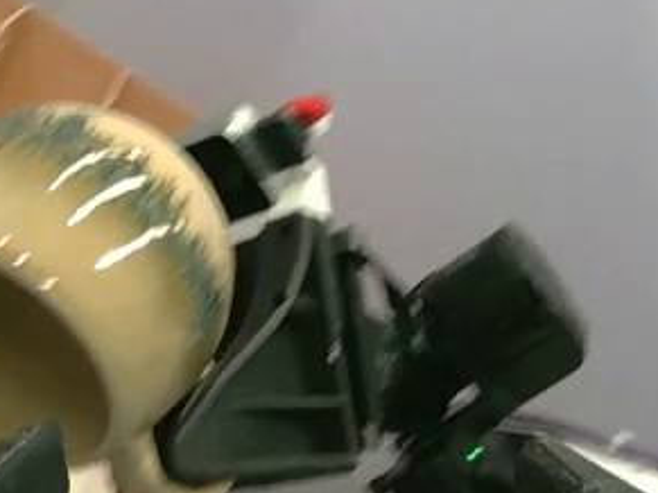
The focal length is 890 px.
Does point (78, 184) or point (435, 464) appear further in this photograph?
point (435, 464)

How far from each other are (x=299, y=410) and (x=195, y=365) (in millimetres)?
75

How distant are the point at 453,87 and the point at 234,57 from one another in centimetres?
21.1

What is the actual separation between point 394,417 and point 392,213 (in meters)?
0.390

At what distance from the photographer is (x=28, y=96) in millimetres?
671

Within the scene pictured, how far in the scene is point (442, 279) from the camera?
399mm

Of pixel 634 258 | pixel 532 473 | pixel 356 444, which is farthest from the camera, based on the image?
pixel 634 258

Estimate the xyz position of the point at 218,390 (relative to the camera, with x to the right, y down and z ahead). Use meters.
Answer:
(-0.035, 0.046, 0.279)

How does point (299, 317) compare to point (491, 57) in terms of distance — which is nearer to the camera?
point (299, 317)

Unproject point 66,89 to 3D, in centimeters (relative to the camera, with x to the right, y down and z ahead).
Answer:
(-19.6, -11.6, 67.0)

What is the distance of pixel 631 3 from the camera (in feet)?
2.243

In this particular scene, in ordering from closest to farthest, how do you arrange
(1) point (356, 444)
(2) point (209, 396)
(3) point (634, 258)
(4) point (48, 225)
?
(4) point (48, 225) < (2) point (209, 396) < (1) point (356, 444) < (3) point (634, 258)

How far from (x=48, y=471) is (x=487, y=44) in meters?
0.648

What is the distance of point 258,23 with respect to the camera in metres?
0.817

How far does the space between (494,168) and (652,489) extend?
1.263 ft

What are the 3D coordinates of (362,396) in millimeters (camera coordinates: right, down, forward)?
(13, 58, 336)

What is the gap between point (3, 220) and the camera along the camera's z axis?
21.0cm

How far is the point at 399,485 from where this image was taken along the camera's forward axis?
396mm

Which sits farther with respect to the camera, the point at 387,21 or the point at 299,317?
the point at 387,21

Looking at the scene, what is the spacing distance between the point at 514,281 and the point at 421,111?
0.405 m

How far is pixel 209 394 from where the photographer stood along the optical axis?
10.76 inches

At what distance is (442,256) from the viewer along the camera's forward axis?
755 mm

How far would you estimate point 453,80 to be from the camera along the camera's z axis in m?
0.744
